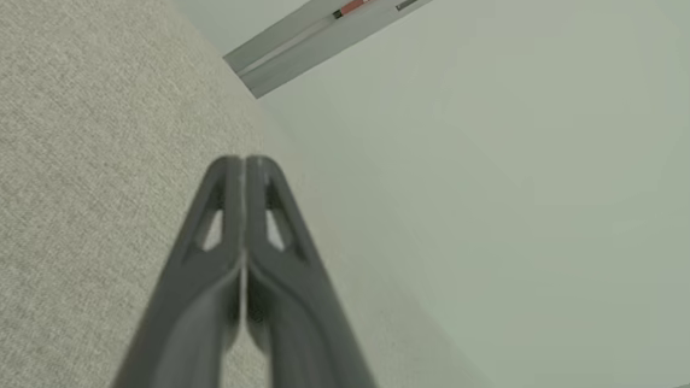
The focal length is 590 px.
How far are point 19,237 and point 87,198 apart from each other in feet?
0.137

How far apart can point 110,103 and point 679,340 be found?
1170 millimetres

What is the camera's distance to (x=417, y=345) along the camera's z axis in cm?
54.1

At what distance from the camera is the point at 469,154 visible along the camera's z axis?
0.893 m

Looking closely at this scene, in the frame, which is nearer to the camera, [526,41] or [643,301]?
[526,41]

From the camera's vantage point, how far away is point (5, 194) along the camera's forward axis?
0.646 feet

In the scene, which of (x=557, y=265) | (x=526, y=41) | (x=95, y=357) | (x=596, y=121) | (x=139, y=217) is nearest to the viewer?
(x=95, y=357)

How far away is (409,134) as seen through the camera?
0.865m

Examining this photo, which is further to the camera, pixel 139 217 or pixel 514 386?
pixel 514 386

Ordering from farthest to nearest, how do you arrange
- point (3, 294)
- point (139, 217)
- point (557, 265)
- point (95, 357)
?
point (557, 265)
point (139, 217)
point (95, 357)
point (3, 294)

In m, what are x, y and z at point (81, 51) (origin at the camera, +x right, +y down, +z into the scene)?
(-0.129, -0.070, 0.269)

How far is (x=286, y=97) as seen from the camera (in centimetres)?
81.5

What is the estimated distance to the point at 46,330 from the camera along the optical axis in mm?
193

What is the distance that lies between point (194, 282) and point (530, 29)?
775mm

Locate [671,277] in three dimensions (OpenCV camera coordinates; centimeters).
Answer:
(51.6, 13.1, 107.0)

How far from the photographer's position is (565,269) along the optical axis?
1.046 m

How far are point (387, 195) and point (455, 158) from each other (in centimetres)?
11.4

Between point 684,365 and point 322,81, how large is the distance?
88.6 cm

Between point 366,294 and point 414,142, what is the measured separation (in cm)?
43.2

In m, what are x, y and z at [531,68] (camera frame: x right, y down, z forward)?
(0.237, -0.165, 0.810)

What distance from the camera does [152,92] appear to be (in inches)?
12.41

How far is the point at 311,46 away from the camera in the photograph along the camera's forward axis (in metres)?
0.772
